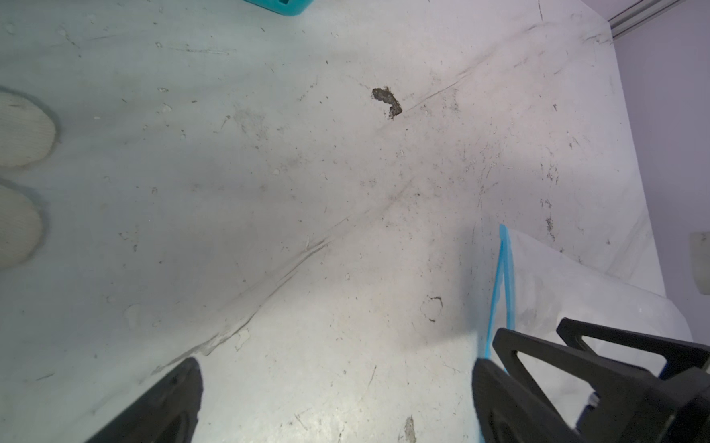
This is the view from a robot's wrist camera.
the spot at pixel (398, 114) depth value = 24.2 cm
